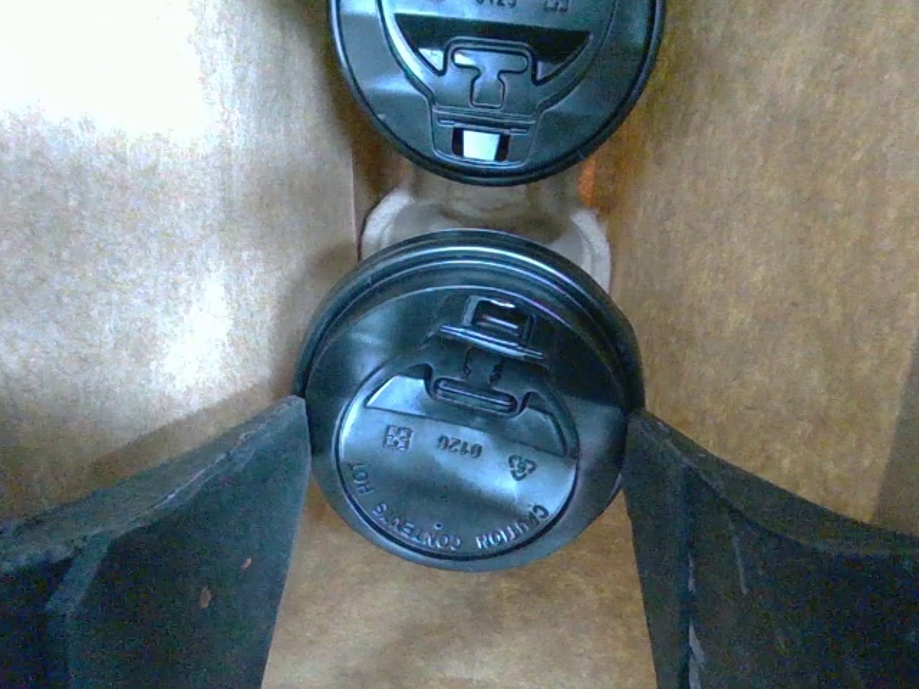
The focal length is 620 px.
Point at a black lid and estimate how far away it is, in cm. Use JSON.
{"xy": [471, 383], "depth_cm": 13.5}
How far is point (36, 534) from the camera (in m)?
0.07
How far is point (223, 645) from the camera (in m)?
0.10
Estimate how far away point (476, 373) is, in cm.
13.4
